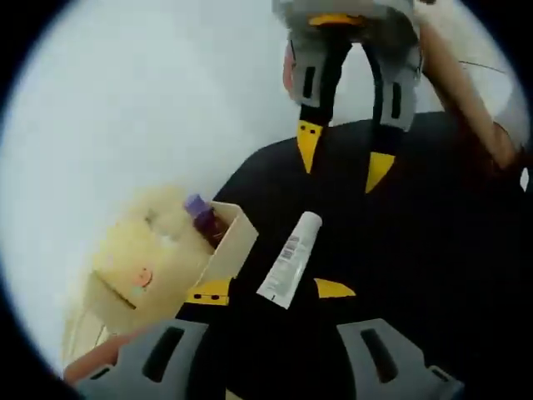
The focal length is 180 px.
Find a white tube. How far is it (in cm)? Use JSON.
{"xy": [278, 287], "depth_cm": 18.4}
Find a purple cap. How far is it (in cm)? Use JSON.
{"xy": [195, 206], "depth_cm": 20.9}
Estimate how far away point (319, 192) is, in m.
0.281
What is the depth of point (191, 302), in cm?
7.3
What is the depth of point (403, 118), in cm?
8.8
